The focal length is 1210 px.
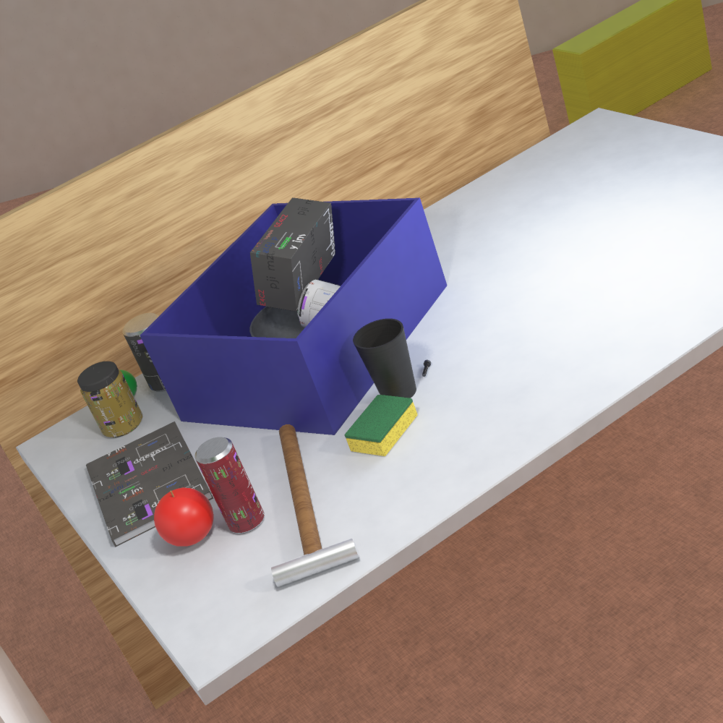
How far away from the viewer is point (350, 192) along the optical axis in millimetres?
2457

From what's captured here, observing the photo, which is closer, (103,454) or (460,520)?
(460,520)

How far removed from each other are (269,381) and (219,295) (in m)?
0.283

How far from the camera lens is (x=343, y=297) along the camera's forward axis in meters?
1.785

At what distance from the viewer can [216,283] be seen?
1993 millimetres

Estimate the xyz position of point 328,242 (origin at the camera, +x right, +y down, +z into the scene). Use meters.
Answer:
(-0.053, -0.193, 1.965)

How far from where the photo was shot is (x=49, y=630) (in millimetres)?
2966

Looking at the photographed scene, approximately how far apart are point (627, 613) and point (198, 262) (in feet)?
3.640

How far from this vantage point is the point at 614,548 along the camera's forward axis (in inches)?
102.62

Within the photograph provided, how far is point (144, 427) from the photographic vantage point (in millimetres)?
1963

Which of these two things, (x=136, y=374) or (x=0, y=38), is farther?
(x=0, y=38)

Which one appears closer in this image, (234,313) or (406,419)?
(406,419)

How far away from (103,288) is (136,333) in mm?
306

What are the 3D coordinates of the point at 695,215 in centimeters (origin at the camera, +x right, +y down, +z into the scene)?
(54.8, -24.1, 198.6)

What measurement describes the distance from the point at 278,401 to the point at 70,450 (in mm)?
405

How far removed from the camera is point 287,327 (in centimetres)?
205.5

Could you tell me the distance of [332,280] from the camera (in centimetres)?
215.7
